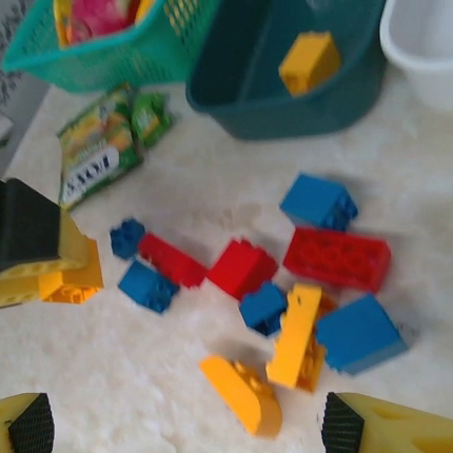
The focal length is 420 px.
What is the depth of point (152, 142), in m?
0.48
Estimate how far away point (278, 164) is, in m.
0.36
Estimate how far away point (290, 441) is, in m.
0.27
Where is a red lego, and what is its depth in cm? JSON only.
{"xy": [345, 260], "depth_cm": 27.0}
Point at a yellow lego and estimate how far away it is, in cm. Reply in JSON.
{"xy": [248, 397], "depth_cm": 26.2}
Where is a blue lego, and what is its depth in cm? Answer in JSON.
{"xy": [318, 202], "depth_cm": 28.7}
